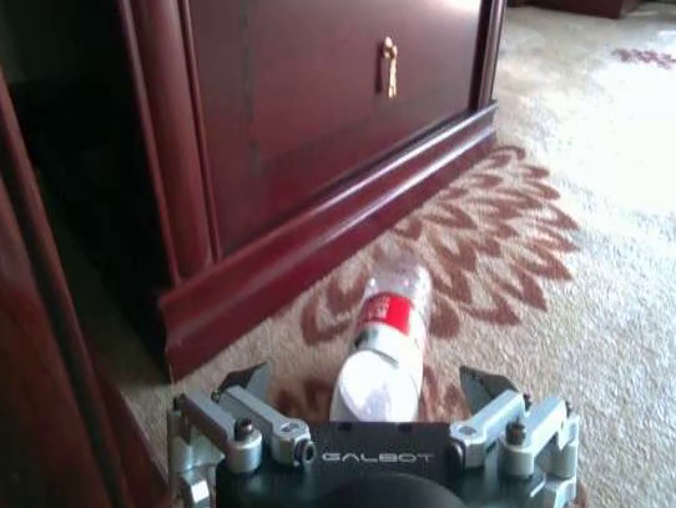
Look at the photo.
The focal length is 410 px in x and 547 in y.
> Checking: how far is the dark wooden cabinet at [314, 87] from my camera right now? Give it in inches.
Approx. 16.4 in
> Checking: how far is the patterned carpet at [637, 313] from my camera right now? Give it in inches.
Approx. 17.2 in
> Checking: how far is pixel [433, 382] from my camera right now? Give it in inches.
Approx. 14.8 in
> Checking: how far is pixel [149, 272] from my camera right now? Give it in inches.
Approx. 14.3 in
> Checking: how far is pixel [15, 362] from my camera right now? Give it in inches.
Approx. 6.2 in
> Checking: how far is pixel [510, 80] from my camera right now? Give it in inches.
Approx. 41.0 in
